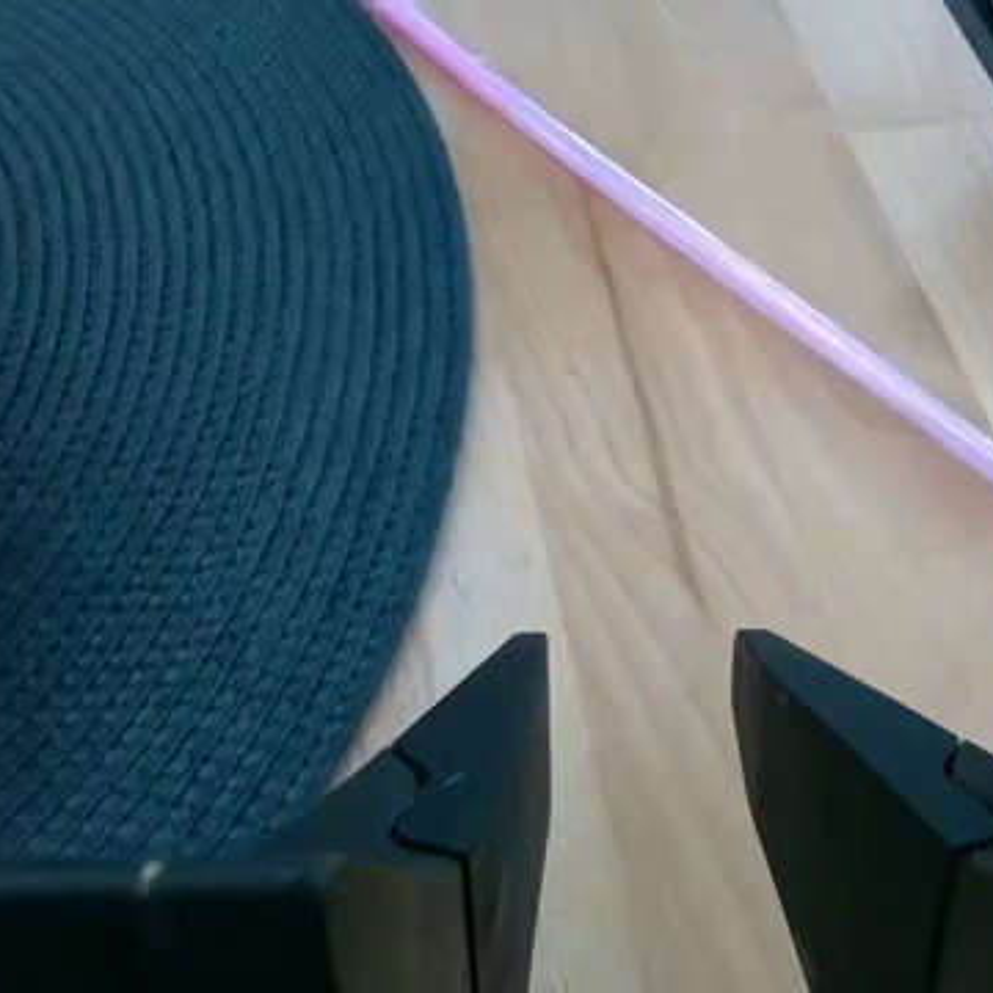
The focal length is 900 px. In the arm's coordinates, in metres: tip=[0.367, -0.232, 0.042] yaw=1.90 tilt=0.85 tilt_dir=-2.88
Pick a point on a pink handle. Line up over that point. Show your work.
Pink handle: pixel (580, 155)
Spot straight below the gripper: (594, 750)
Error right in the image: about -0.002 m
Error up in the image: about 0.137 m
Image right, in the arm's axes = (cos(yaw), sin(yaw)) = (cos(1.90), sin(1.90)) = (-0.323, 0.946)
Image up, in the arm's axes = (-sin(yaw), cos(yaw)) = (-0.946, -0.323)
Move = error right * image right + error up * image up = -0.002 * (-0.323, 0.946) + 0.137 * (-0.946, -0.323) = (-0.129, -0.046) m
Goal = tip + move = (0.367, -0.232) + (-0.129, -0.046) = (0.238, -0.278) m
Distance to move = sqrt((-0.129)^2 + (-0.046)^2) = 0.137 m
Lined up before the move (within 0.02 m)? 0.137 >= 0.02, so no
